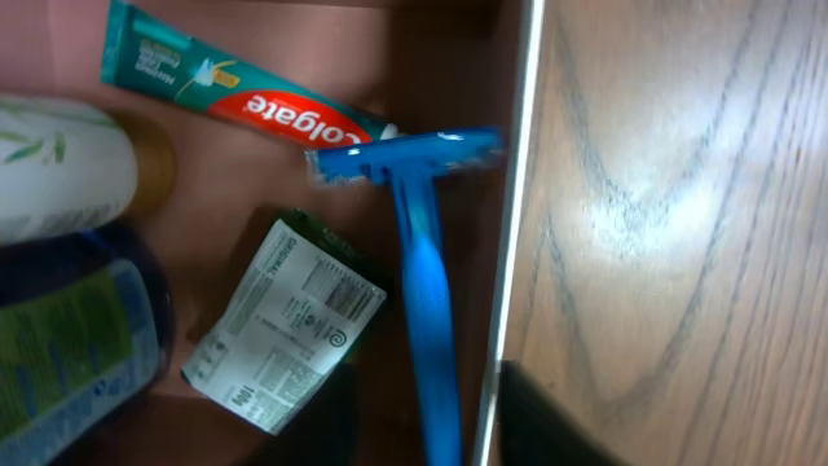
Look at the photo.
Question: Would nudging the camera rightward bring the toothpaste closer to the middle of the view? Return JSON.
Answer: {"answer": "no"}

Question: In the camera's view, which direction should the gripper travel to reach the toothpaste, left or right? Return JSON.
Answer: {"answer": "left"}

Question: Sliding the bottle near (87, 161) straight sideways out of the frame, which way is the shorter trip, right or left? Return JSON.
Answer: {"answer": "left"}

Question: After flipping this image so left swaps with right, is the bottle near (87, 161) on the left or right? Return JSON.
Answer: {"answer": "right"}

